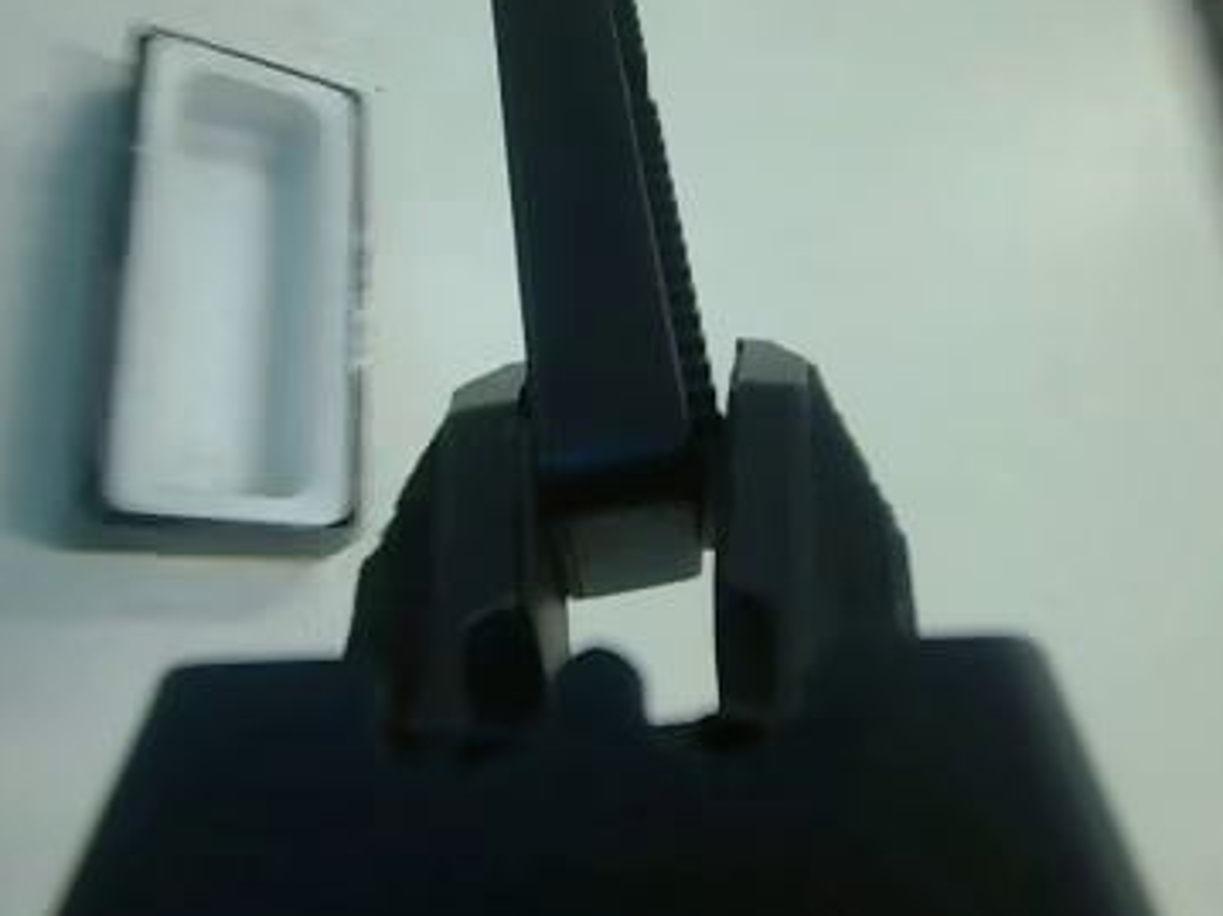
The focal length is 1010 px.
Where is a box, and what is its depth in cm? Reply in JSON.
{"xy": [229, 280], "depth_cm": 22.7}
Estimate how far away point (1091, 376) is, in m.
0.47
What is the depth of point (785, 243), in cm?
36.2
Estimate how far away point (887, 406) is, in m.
0.37
